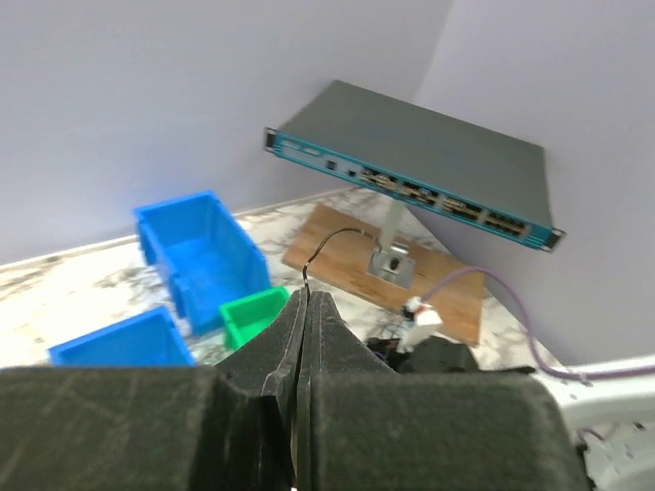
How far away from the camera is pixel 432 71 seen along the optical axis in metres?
0.94

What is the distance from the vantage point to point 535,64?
759 millimetres

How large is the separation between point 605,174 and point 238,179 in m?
0.71

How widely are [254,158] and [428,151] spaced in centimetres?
37.0

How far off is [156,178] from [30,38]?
0.933 feet

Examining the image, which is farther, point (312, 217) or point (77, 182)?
point (312, 217)

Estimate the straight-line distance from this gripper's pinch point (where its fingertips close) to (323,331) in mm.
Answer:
50

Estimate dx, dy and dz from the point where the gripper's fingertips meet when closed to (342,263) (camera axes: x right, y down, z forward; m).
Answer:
(0.033, 0.010, 0.728)

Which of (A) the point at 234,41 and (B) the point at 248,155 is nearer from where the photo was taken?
(A) the point at 234,41

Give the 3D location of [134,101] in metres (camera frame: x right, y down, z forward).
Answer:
(-0.312, -0.237, 0.633)

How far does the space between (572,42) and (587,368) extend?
581 millimetres

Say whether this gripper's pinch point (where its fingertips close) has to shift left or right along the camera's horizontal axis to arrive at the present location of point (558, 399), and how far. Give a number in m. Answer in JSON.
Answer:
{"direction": "right", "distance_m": 0.256}

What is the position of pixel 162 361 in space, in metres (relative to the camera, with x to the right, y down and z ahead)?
(-0.268, 0.178, 0.636)

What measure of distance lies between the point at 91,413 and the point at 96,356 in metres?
0.62

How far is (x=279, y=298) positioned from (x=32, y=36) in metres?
0.50

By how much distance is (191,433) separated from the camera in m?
0.03

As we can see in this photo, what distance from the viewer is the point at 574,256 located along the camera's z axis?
797mm

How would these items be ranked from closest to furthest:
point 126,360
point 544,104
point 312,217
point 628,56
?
1. point 126,360
2. point 628,56
3. point 544,104
4. point 312,217

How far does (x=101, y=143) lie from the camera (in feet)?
2.13

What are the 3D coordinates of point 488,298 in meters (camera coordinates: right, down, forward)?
(0.369, 0.111, 0.932)

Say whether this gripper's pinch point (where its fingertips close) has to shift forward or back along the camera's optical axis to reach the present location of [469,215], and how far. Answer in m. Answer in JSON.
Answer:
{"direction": "forward", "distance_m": 0.463}

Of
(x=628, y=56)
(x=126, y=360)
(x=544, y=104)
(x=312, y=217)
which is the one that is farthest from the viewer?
(x=312, y=217)

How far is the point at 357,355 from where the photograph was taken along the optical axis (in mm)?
84

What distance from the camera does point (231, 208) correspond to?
0.91m

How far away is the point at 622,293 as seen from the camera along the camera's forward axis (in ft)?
2.44

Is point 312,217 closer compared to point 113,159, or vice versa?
point 113,159

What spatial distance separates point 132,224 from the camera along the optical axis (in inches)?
31.18
